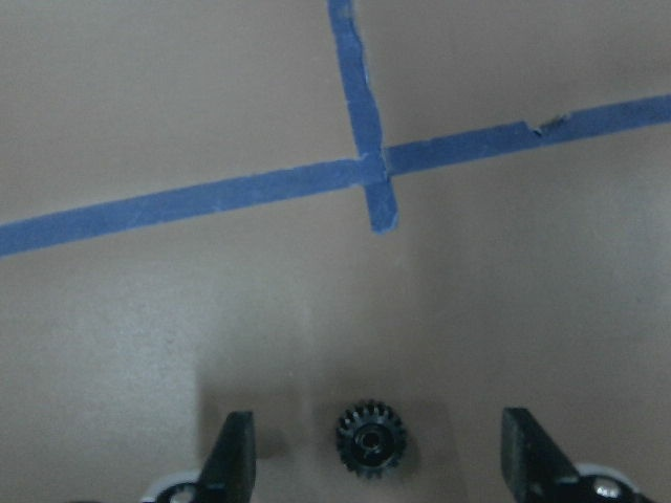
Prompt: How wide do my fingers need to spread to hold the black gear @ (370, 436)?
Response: ~0.9 inches

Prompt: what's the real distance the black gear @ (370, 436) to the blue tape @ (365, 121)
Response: ~4.1 inches

